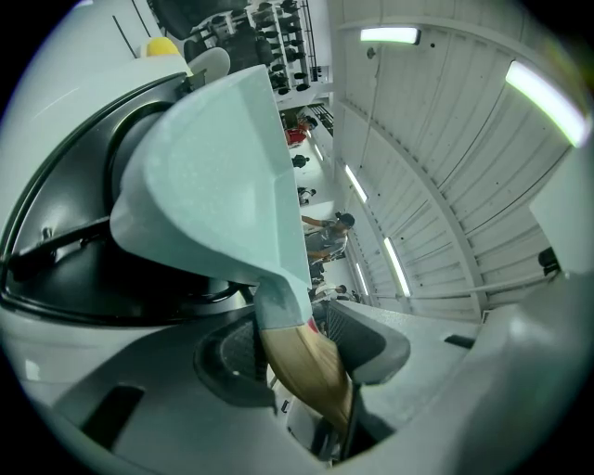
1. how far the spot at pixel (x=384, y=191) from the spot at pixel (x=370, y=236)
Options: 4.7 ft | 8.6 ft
4.7 ft
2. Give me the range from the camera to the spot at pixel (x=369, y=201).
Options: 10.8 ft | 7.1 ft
10.8 ft
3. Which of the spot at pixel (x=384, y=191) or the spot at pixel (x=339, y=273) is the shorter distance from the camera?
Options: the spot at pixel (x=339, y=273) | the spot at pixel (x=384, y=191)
the spot at pixel (x=384, y=191)
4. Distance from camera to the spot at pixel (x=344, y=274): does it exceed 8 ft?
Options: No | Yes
Yes
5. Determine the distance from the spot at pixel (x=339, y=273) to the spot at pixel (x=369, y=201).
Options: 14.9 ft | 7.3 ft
7.3 ft
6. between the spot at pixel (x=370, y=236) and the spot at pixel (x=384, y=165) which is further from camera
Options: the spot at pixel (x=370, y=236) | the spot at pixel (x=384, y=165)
the spot at pixel (x=370, y=236)
